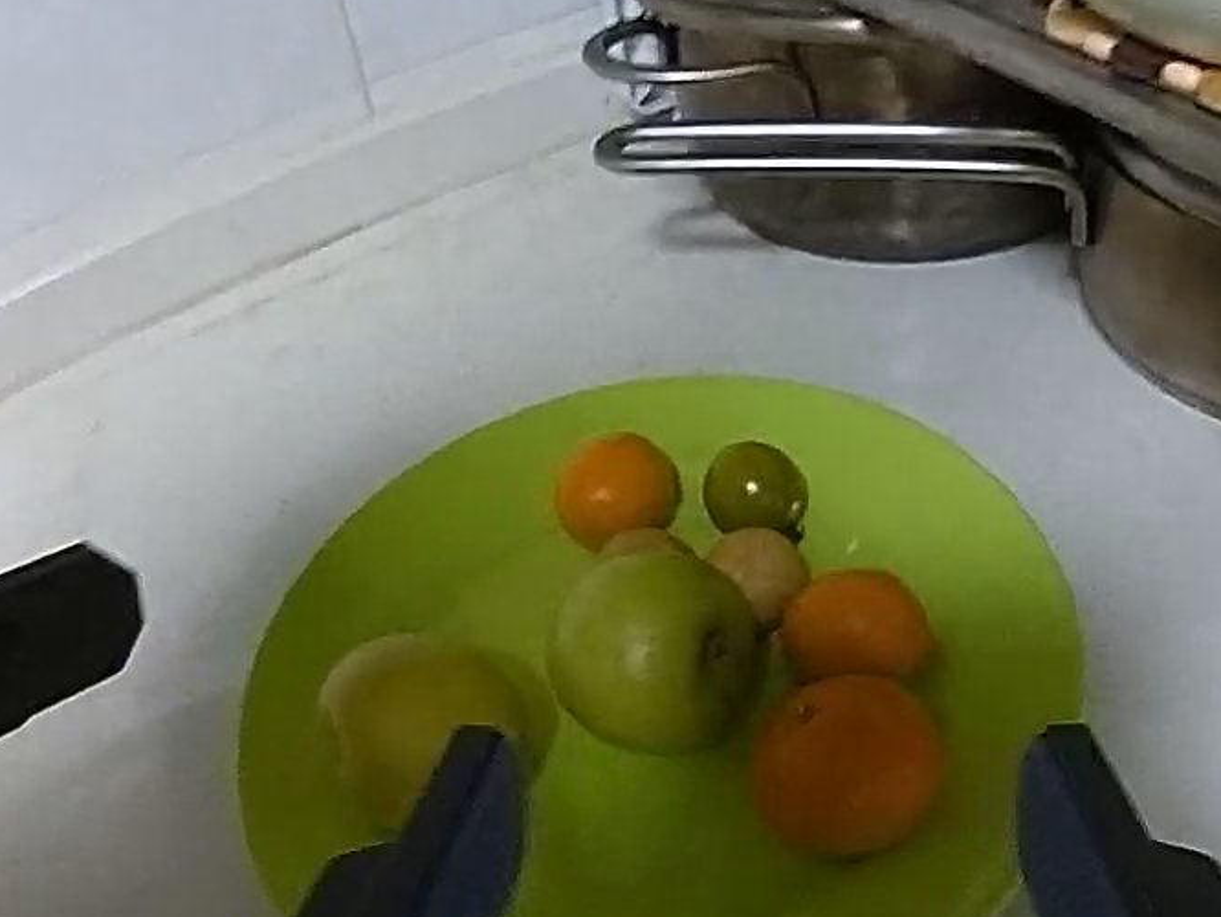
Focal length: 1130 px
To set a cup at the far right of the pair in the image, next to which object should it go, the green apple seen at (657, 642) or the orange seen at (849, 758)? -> The orange.
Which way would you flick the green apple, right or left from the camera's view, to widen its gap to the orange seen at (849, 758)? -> Left.
